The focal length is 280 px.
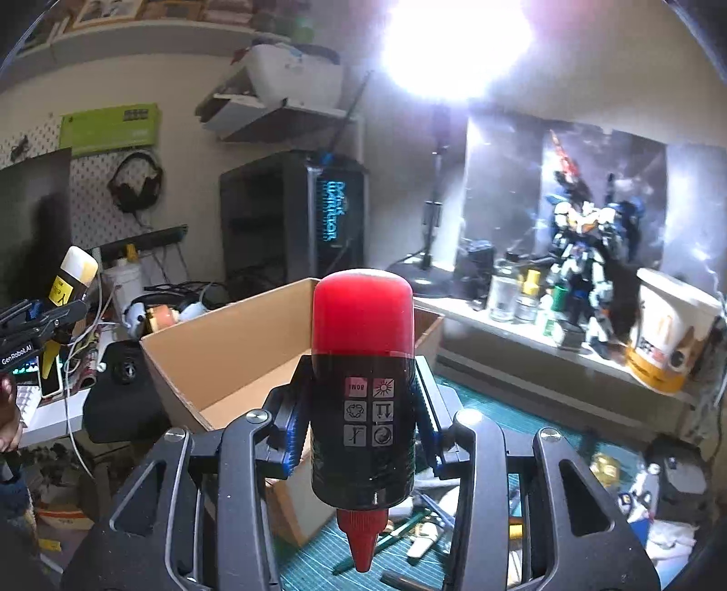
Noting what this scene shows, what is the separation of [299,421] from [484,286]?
1.449ft

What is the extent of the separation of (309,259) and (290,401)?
0.49 m

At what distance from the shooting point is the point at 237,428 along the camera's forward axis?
6.8 cm

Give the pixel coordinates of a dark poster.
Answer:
(600, 182)

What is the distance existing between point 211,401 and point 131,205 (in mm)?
720

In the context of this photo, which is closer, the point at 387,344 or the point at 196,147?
the point at 387,344

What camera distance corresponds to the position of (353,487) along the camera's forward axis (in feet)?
0.26

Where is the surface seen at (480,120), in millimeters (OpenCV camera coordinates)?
(221, -319, 416)

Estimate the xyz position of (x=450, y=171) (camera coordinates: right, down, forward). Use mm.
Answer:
(180, -245, 511)

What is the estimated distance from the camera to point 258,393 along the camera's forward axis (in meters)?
0.43

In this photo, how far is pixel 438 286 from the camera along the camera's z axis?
508 millimetres

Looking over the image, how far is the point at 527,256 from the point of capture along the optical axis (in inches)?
16.56

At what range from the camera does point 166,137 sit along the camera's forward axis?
668 millimetres

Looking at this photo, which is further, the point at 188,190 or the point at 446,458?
the point at 188,190

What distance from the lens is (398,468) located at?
8.4cm

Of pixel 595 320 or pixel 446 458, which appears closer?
pixel 446 458

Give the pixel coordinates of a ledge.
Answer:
(568, 359)

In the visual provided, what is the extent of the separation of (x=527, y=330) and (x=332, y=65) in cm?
73.4

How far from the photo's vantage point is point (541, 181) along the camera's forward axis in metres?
0.43
